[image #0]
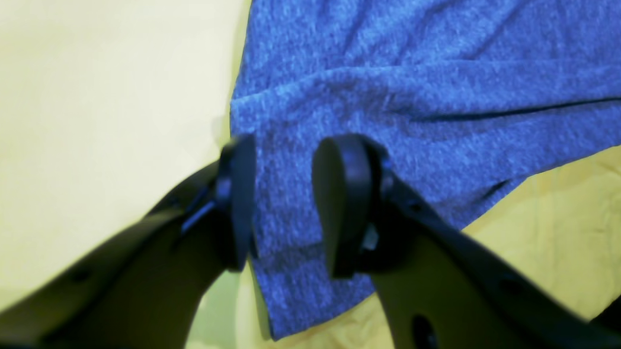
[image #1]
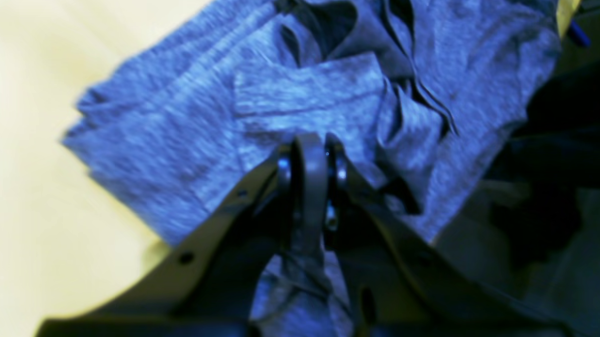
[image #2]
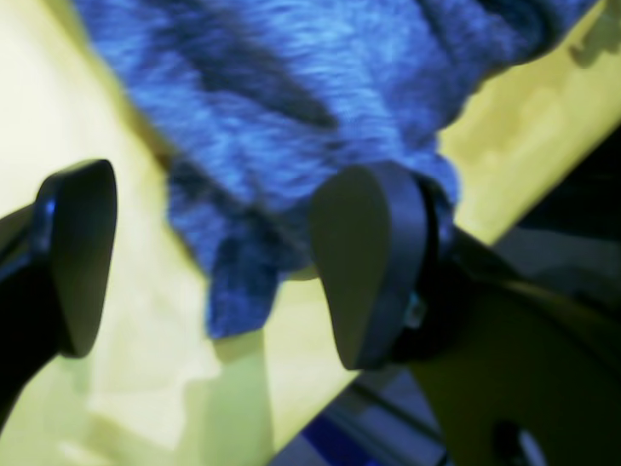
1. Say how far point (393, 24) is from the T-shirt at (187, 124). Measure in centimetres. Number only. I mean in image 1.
14.2
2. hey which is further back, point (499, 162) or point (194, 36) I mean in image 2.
point (499, 162)
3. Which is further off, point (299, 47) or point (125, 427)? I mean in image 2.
point (125, 427)
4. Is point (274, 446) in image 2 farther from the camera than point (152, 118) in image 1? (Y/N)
Y
